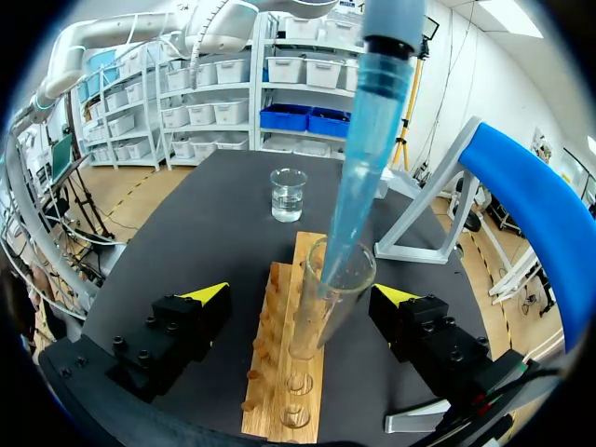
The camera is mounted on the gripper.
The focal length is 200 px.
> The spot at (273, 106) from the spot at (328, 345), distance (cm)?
212.2 cm
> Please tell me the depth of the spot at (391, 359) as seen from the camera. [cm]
18.5 cm
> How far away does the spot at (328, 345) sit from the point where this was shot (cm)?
20.5 cm
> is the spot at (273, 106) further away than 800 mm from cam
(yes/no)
yes
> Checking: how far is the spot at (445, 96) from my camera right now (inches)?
60.3 in
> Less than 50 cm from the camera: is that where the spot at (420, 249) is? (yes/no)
yes
